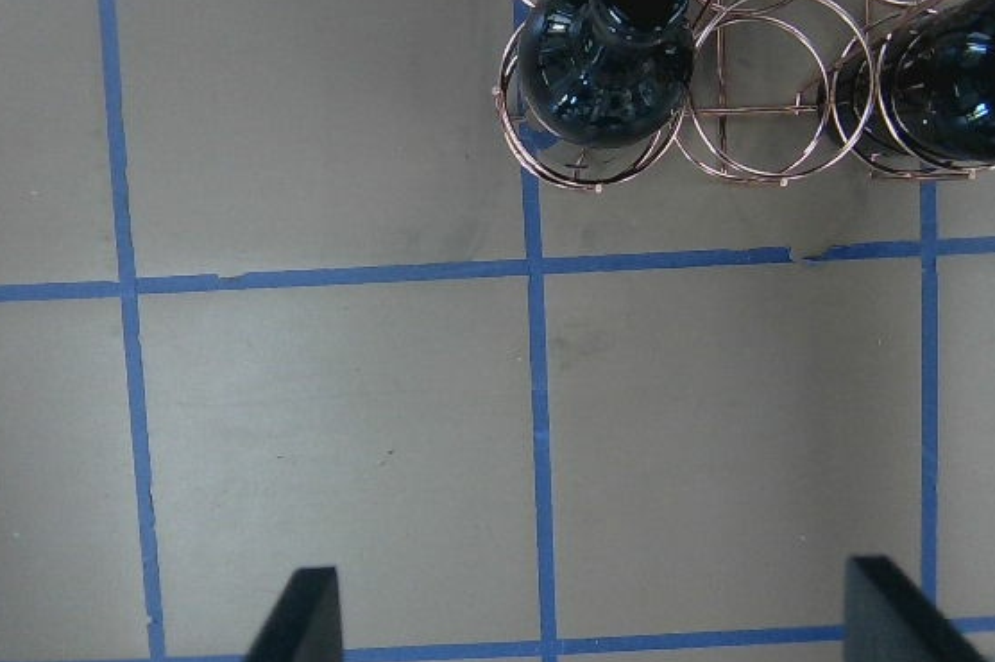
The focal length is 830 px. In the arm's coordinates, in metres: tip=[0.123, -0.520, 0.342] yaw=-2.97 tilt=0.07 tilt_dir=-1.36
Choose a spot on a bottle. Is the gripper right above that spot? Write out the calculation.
Bottle: at (605, 38)
Spot straight below the gripper: (548, 357)
Offset right in the picture ≈ 0.013 m
Offset up in the picture ≈ 0.128 m
Picture right, in the arm's axes = (cos(yaw), sin(yaw)) = (cos(-2.97), sin(-2.97)) = (-0.985, -0.171)
Picture up, in the arm's axes = (-sin(yaw), cos(yaw)) = (0.171, -0.985)
Move = offset right × picture right + offset up × picture up = 0.013 × (-0.985, -0.171) + 0.128 × (0.171, -0.985) = (0.009, -0.128) m
Target = tip + move = (0.123, -0.520) + (0.009, -0.128) = (0.132, -0.648) m
Length of the move = √(0.009² + (-0.128)²) = 0.128 m
Lined up (within 0.02 m)? 0.128 ≥ 0.02, so no
